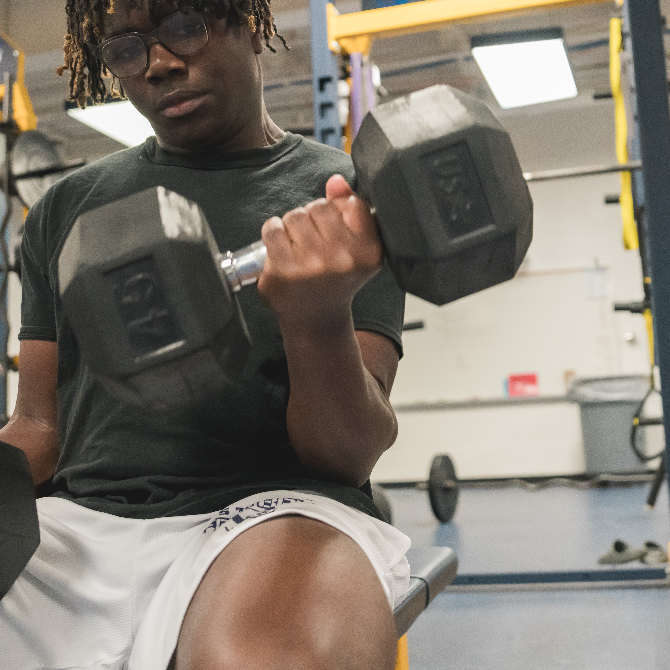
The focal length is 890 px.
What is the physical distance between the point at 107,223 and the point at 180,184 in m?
0.38

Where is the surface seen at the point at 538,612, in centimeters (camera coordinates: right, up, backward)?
(64, -87, -288)

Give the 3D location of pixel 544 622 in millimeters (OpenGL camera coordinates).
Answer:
(624, -859, -2740)

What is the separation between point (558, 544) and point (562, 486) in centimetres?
332

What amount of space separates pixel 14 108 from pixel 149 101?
10.8 ft

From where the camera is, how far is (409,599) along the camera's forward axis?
43.8 inches

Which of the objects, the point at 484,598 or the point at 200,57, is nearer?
the point at 200,57

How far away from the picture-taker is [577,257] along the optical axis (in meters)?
7.42

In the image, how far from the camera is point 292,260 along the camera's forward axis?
0.74 meters

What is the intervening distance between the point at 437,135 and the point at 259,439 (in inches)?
16.1

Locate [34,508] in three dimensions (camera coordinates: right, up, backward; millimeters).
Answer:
(-305, -176, -901)

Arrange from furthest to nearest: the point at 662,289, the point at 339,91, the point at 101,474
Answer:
the point at 339,91, the point at 662,289, the point at 101,474

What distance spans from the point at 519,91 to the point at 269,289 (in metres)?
4.53

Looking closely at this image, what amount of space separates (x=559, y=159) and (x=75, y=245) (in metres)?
7.32

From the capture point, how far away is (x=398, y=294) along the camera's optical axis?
3.45ft

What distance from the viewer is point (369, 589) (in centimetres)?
75

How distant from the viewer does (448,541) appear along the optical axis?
441 centimetres

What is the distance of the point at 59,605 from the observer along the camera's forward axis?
2.94 feet

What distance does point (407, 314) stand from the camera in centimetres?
822

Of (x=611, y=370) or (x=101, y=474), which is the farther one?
(x=611, y=370)

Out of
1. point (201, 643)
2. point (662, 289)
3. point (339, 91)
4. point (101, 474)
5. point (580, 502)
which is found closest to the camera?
point (201, 643)

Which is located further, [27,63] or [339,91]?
[27,63]

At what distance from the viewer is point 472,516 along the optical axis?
553cm
